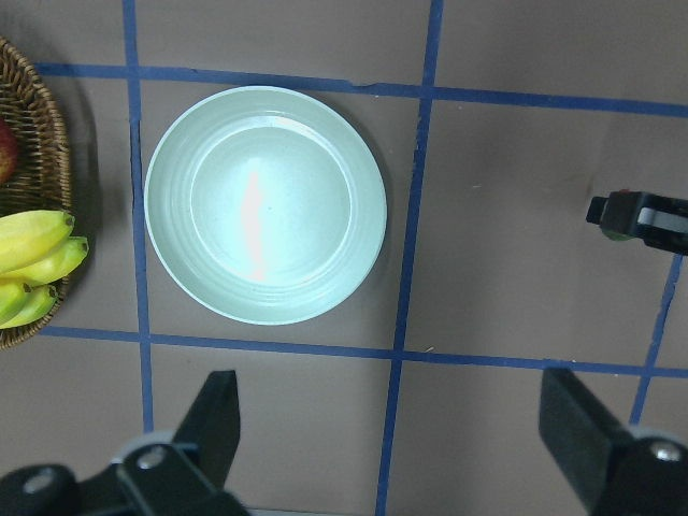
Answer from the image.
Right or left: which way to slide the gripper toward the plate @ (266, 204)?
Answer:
Left, that's it.
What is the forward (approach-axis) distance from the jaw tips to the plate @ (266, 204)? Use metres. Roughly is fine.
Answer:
Roughly 0.28m.
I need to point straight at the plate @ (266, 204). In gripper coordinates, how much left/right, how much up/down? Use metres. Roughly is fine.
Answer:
Move the gripper 0.09m to the left and 0.03m up.
